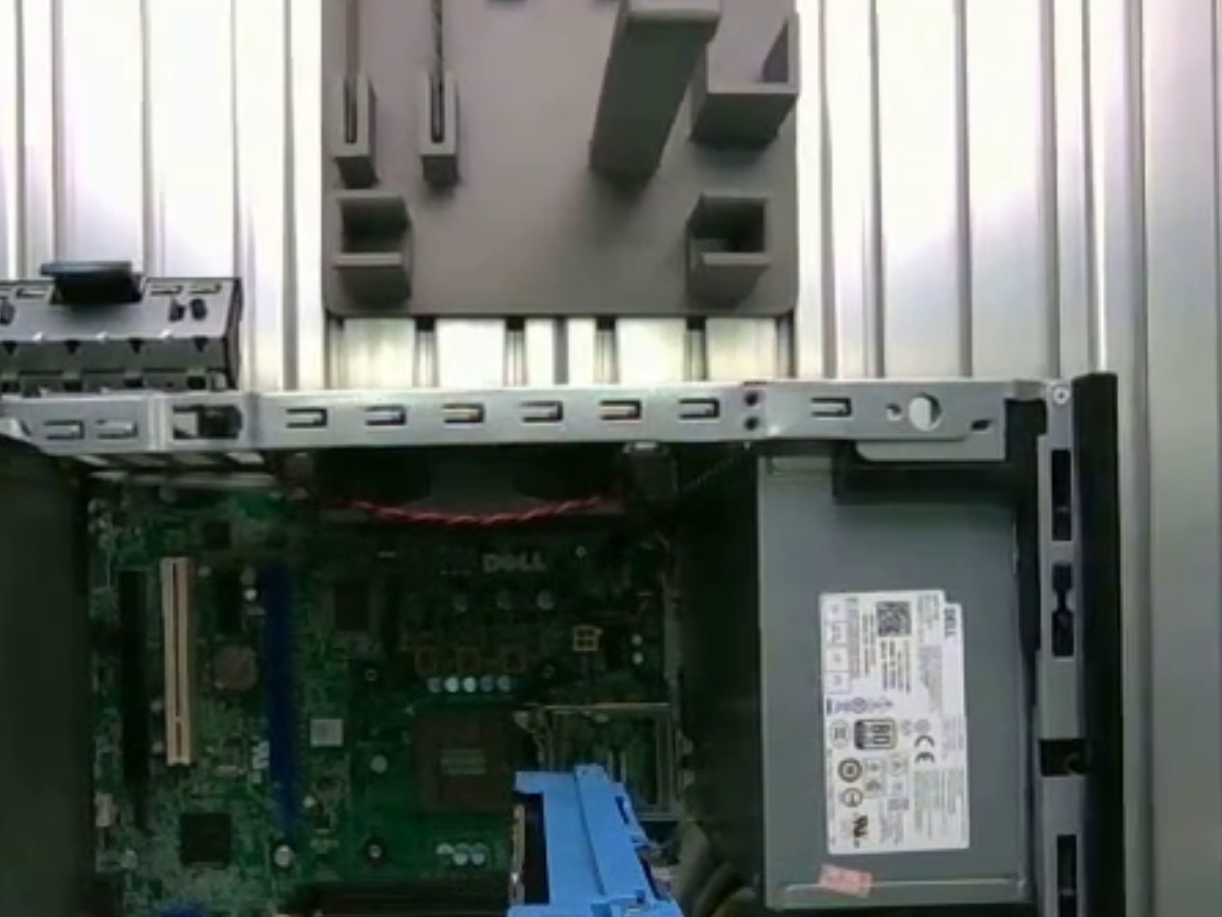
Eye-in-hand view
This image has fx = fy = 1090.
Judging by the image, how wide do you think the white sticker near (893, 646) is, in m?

Just about 0.042 m.

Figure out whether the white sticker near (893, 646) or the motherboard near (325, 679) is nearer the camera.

Closer: the white sticker

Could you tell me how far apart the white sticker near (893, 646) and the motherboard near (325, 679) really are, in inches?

Roughly 9.4 in.

